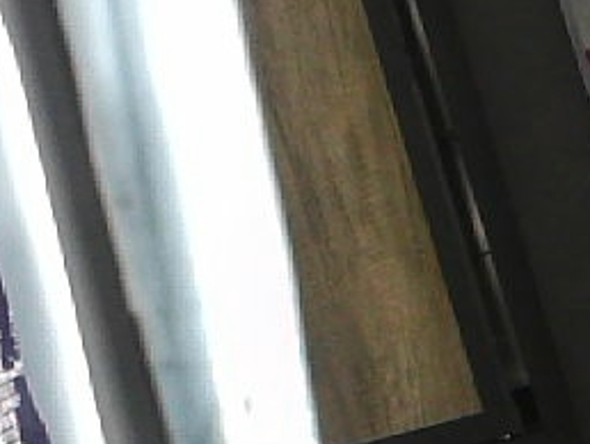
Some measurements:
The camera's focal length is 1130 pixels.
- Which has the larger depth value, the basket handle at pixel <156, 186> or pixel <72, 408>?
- Pixel <72, 408>
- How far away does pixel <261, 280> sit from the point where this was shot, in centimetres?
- About 6.5 cm
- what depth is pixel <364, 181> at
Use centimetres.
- About 113.9 cm
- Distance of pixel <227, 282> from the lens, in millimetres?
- About 63 mm
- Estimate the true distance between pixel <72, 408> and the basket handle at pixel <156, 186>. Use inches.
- About 6.4 in
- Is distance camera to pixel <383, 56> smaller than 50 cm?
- No
